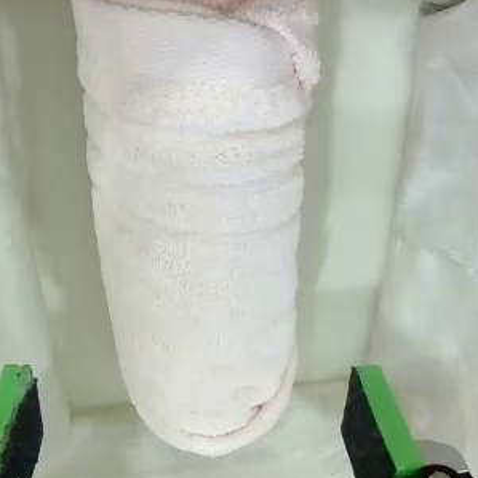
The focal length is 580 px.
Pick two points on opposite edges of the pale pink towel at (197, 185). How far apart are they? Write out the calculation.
Physical size ≈ 7.3 cm
Edge pixels: (92, 195), (302, 176)
Size in pixels = √((302 - 92)² + (195 - 176)²) = 211 px
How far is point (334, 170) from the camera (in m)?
0.267
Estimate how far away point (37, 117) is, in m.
0.232
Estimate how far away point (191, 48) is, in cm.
15.7
